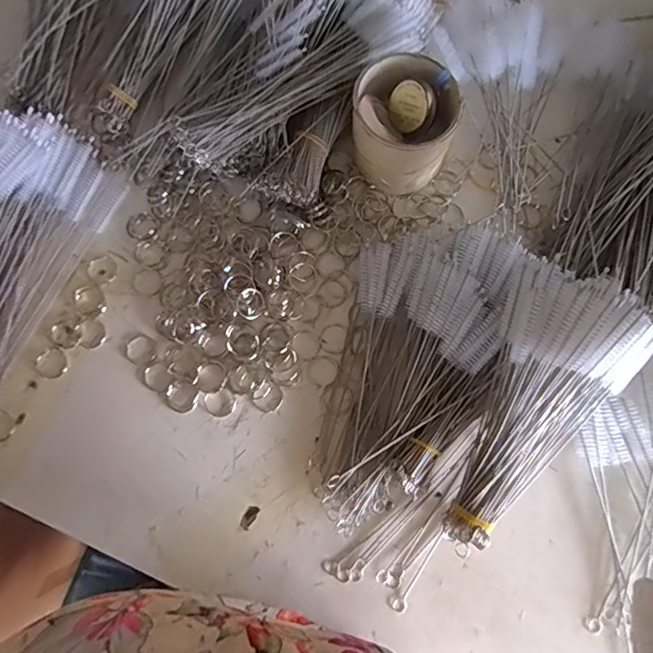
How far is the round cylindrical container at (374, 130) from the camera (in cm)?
41.6
